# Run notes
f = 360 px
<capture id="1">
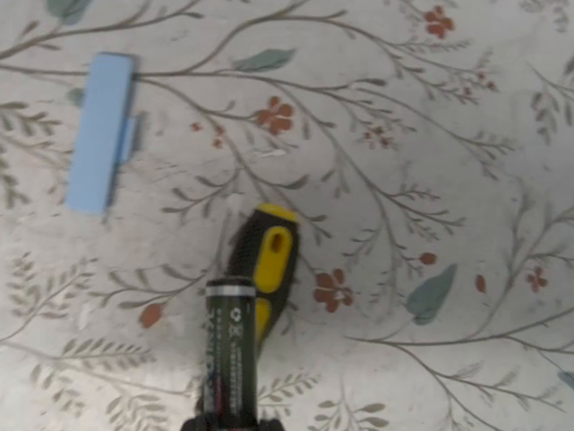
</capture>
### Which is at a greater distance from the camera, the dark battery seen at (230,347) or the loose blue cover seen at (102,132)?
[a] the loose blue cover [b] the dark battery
a

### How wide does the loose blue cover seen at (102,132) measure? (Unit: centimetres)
2.3cm.

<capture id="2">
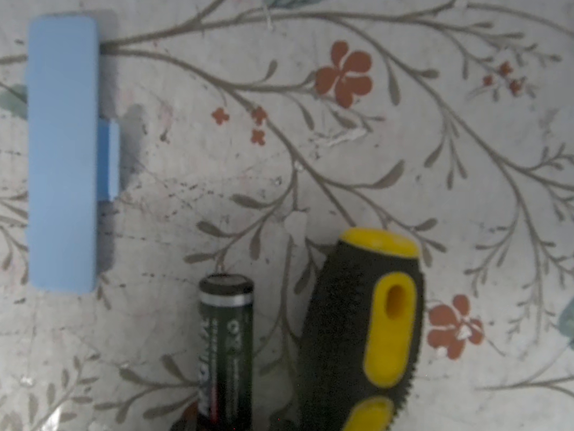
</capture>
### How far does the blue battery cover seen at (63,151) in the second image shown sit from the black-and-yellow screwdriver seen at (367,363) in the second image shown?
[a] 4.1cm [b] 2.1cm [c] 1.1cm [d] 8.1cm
d

